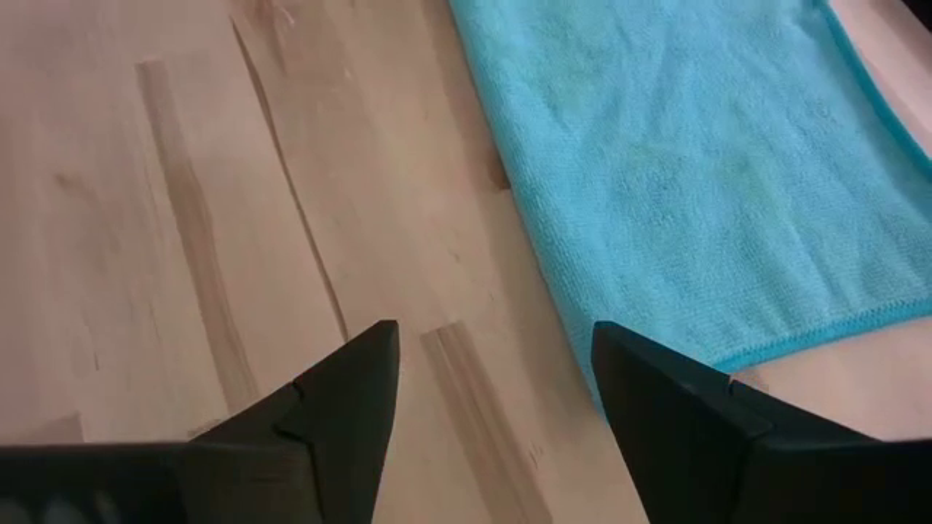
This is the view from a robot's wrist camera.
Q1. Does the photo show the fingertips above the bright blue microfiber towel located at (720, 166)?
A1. No

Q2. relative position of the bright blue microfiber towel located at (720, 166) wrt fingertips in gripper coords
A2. Right: 10.3 cm, up: 2.1 cm and forward: 11.6 cm

